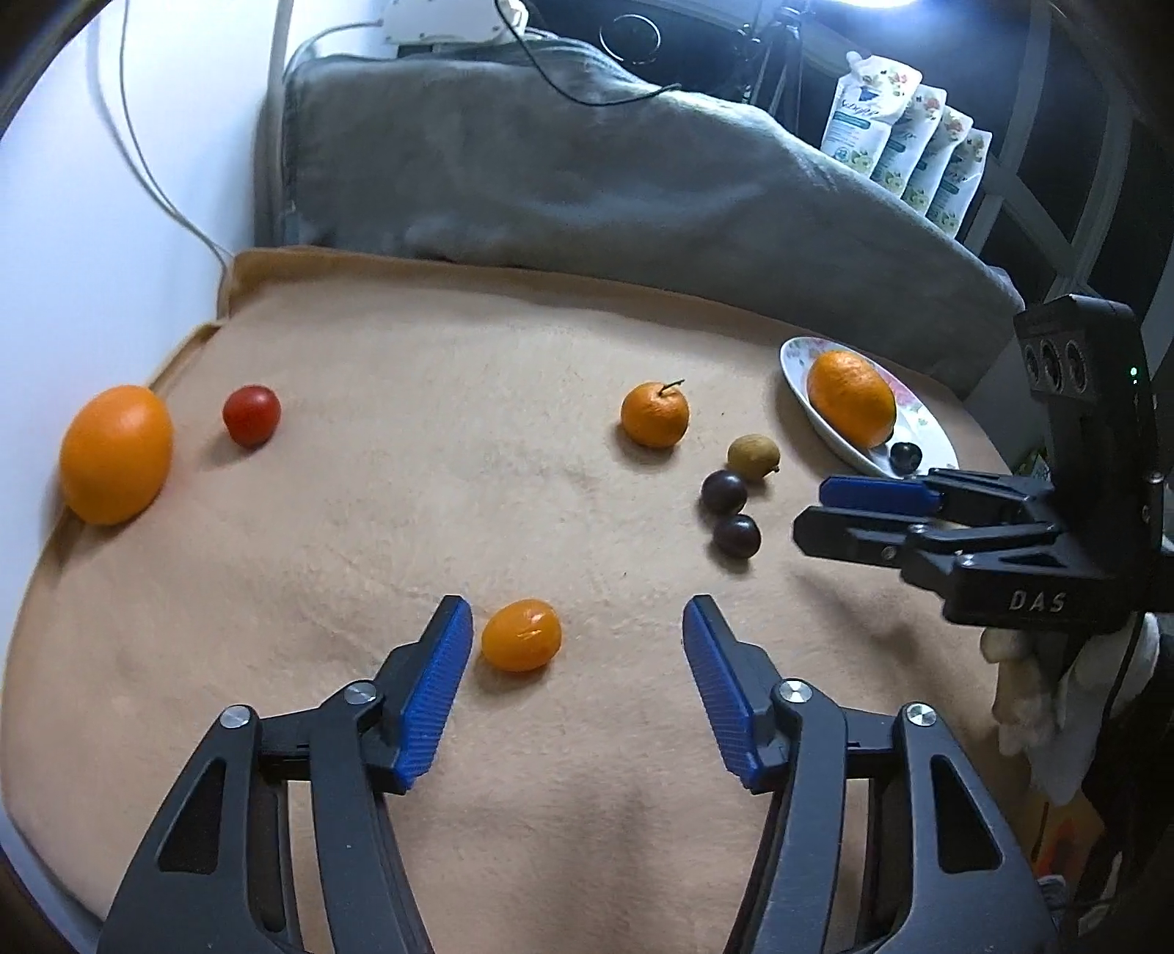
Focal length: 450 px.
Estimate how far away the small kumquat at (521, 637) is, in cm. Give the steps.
Real size ≈ 2.6 cm
Edges: (521, 599), (521, 674)
Apparent size = 674 - 599 = 75 px
Depth = focal length * real size / apparent size = 450 * 2.6 / 75 = 15.6 cm
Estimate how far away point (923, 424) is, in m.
0.314
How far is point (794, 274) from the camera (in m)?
0.339
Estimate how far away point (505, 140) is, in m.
0.255
